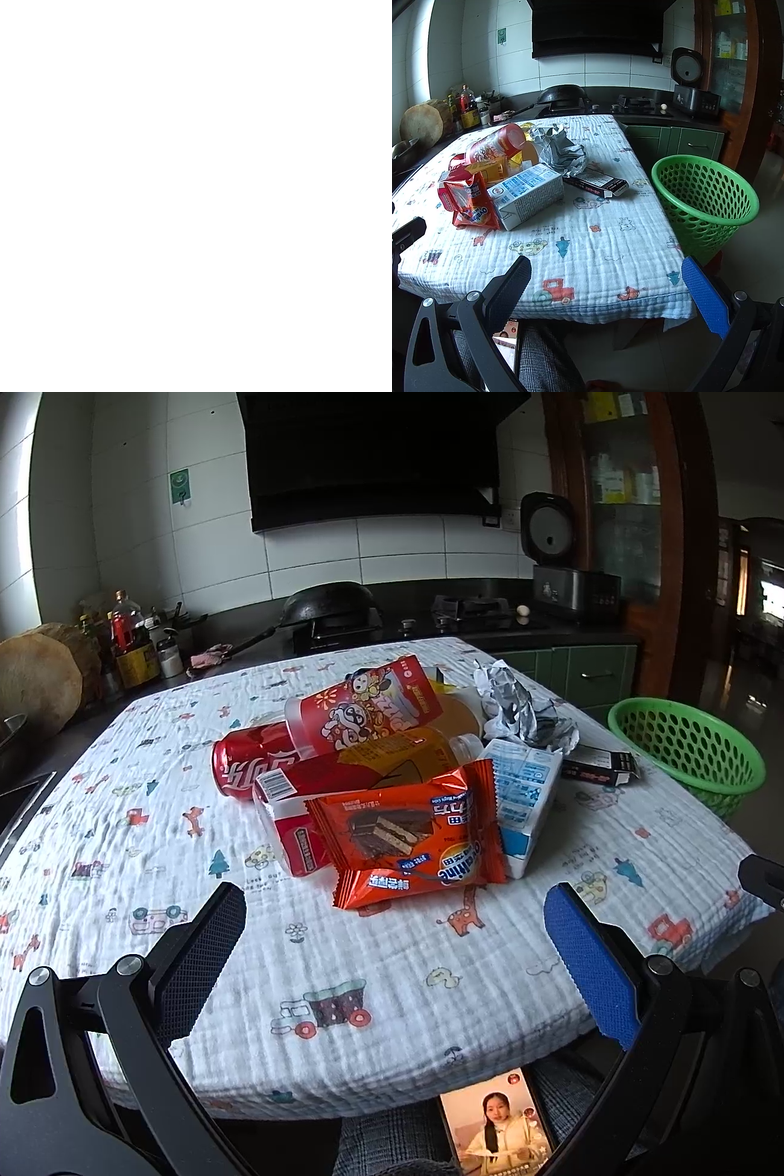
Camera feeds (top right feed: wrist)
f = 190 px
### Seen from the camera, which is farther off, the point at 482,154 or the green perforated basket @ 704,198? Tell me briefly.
The farther one is the green perforated basket @ 704,198.

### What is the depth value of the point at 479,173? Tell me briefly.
About 20.9 cm from the camera.

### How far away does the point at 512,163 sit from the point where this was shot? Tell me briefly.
29.8 cm.

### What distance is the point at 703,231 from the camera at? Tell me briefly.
Depth: 29.6 cm.

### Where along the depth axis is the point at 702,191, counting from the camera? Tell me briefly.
It's 47.6 cm away.

